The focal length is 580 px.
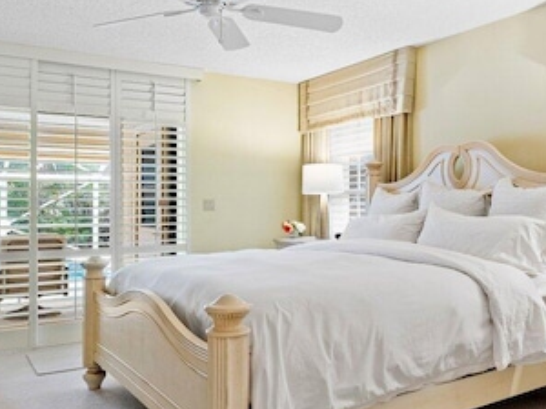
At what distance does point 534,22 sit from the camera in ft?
12.5

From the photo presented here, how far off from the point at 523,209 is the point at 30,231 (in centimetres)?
391

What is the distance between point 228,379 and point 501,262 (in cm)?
179

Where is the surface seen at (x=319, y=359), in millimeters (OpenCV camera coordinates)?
(186, 605, 2239)

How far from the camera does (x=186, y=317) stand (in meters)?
2.65

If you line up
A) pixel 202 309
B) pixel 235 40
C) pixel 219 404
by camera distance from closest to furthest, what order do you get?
pixel 219 404 < pixel 202 309 < pixel 235 40

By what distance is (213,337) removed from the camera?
2.07m

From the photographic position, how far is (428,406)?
2613 millimetres

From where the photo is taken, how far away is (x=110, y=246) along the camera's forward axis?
17.8 feet

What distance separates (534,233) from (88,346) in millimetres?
2840

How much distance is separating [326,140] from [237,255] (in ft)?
8.68

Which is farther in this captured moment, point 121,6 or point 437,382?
point 121,6

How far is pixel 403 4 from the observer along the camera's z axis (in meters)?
3.81

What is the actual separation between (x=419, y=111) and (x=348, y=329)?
300 cm

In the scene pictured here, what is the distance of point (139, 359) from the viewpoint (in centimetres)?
301

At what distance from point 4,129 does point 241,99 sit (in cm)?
221

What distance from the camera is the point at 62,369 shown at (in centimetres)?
430

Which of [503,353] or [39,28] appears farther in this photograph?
[39,28]

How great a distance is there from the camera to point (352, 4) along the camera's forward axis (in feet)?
12.6

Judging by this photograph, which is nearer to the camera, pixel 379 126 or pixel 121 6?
pixel 121 6

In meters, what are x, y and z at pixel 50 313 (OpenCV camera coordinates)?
(-1.89, 0.94, 5.14)

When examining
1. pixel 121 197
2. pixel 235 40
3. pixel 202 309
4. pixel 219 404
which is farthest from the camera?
pixel 121 197

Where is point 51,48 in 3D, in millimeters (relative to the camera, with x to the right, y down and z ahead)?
(-1847, -1318, 5126)
